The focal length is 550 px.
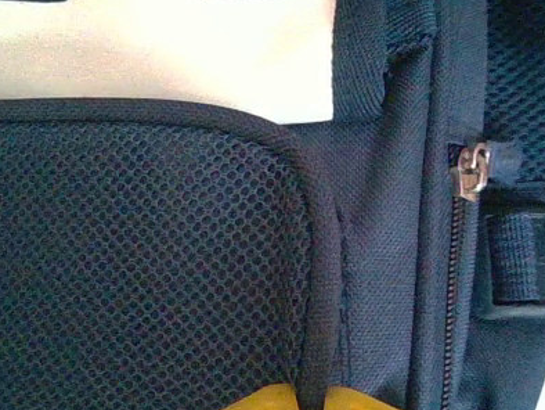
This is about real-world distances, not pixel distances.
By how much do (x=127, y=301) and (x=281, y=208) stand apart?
0.036 meters

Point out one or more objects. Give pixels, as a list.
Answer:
- mesh pocket (62, 284)

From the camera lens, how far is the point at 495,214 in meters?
0.156

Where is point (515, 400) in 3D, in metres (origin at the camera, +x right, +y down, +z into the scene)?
(0.073, 0.059, 0.159)

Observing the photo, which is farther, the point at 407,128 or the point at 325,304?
the point at 407,128

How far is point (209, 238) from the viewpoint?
0.108 metres

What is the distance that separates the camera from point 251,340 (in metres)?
0.103

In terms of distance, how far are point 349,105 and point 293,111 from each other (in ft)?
0.045

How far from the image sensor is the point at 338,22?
0.134m

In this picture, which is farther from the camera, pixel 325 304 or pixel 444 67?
pixel 444 67

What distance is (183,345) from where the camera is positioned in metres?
0.106

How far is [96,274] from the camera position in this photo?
4.41 inches

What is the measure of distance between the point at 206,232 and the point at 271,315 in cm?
2.1

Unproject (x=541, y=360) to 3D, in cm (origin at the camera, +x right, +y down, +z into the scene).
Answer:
(8.2, 4.8, 16.2)

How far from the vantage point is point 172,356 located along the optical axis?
0.106 metres

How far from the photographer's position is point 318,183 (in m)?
0.103

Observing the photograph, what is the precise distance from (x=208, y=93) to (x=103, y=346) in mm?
62
